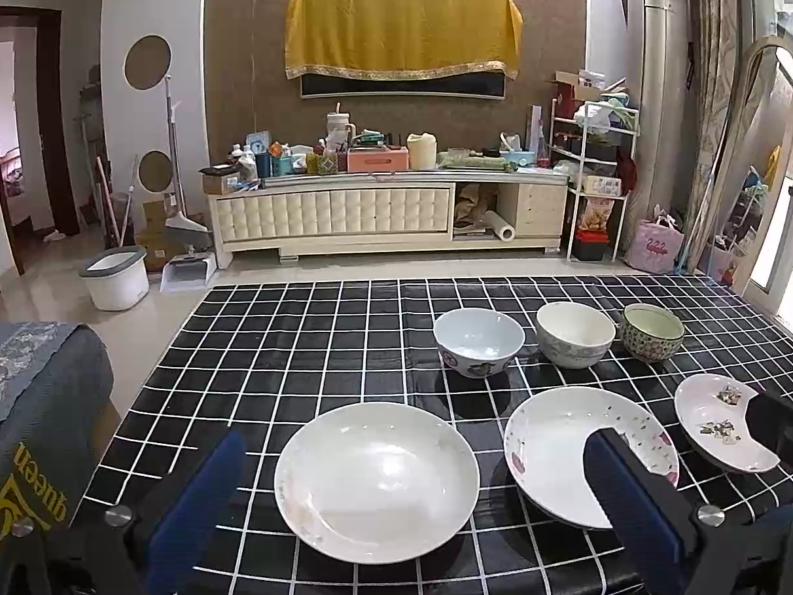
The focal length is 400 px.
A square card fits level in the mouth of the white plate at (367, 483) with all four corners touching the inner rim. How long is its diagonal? Around 163 mm.
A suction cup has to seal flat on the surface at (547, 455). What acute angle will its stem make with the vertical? Around 6 deg.
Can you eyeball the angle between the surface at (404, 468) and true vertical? Around 86 deg.
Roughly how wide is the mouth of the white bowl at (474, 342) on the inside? Around 103 mm.
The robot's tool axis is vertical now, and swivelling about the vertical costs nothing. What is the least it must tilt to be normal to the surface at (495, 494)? Around 0 deg.
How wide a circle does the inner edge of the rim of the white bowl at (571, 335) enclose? Around 102 mm.
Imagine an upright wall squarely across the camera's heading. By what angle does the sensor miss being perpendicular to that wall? Around 62 deg.
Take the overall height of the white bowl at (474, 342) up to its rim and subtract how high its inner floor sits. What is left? Around 39 mm.
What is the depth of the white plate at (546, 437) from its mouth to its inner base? Around 29 mm.
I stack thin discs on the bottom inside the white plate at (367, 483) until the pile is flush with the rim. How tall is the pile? Around 22 mm.
